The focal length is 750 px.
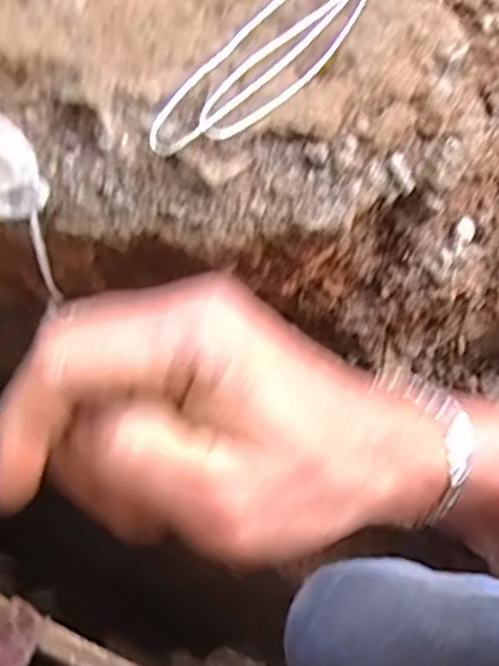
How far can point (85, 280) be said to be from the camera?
1.260 ft

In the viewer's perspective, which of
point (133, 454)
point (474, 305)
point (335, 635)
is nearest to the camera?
point (133, 454)

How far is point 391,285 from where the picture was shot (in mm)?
399

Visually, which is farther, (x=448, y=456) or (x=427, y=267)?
(x=427, y=267)

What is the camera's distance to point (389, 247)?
394mm

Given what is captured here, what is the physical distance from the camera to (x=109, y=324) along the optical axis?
216 millimetres

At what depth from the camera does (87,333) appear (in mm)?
216

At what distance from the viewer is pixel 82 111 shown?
0.37m

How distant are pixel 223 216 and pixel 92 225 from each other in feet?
0.21

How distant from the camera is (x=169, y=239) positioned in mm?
351

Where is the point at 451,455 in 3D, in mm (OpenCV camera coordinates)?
(67, 41, 250)

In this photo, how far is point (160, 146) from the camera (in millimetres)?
353

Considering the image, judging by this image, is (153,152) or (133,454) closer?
(133,454)

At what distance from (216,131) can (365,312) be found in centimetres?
12.7

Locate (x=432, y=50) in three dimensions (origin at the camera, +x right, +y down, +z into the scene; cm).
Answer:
(9.5, -14.6, 39.5)

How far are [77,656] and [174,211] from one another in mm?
348

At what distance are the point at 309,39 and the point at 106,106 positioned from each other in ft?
0.37

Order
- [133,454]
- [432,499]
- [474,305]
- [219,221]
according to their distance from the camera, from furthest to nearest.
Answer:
[474,305], [219,221], [432,499], [133,454]

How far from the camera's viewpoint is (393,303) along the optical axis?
1.325 feet

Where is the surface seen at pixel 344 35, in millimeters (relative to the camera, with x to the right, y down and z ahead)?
(48, -153, 391)

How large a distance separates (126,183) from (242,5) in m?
0.12

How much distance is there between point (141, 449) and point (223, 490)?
0.03 m

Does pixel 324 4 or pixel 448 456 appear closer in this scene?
pixel 448 456
